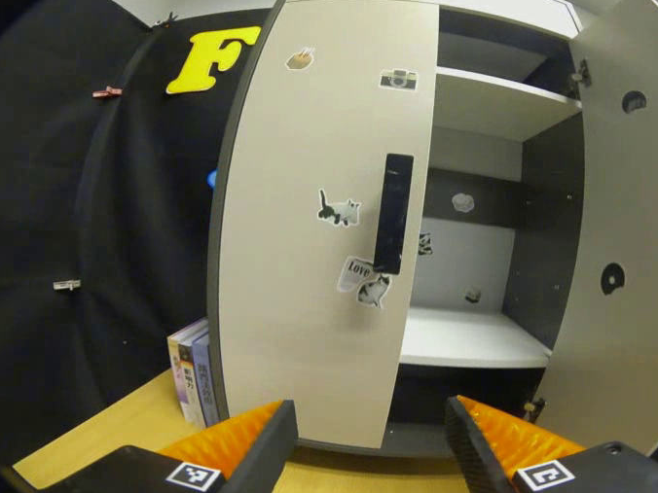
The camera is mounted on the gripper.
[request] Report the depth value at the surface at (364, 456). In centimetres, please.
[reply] Looking through the camera, the surface at (364, 456) is about 48.9 centimetres away.
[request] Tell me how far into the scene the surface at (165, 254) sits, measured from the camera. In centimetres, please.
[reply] In this image, the depth of the surface at (165, 254) is roughly 86.4 centimetres.
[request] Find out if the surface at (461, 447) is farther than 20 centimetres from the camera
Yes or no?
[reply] no
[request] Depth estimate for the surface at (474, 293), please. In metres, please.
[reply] From where the picture was taken, the surface at (474, 293) is about 0.632 metres away.
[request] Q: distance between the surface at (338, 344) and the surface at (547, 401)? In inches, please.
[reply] As the crow flies, the surface at (338, 344) to the surface at (547, 401) is 13.3 inches.
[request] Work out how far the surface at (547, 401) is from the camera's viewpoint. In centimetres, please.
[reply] The range from the camera to the surface at (547, 401) is 32.5 centimetres.
